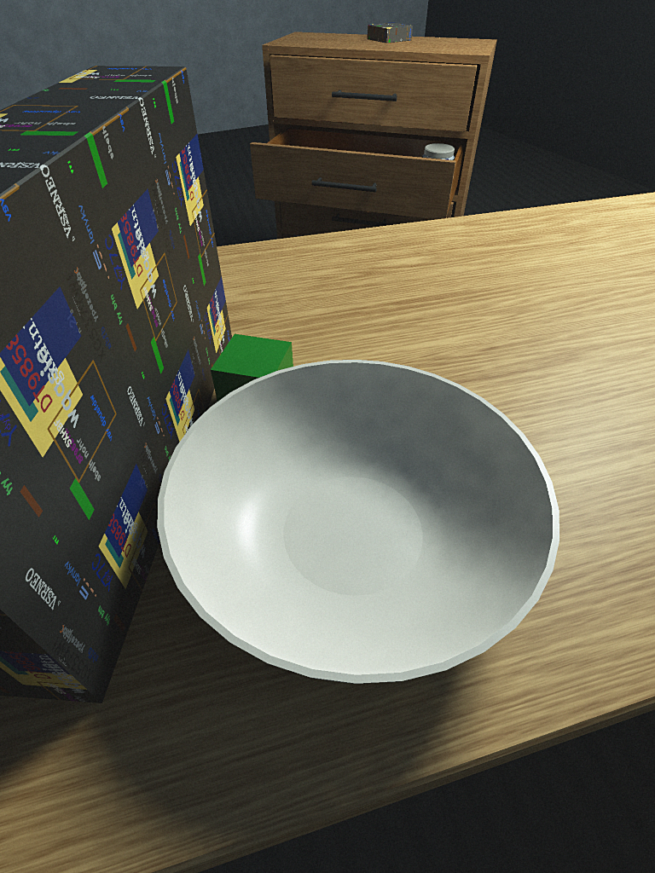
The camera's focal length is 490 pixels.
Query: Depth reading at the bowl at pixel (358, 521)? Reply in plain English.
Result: Somewhere near 288 millimetres.
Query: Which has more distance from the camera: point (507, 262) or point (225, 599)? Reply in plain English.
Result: Point (507, 262) sits farther back.
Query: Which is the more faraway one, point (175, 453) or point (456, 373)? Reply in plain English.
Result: Point (456, 373) is further.
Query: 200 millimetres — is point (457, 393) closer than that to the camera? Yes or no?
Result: no
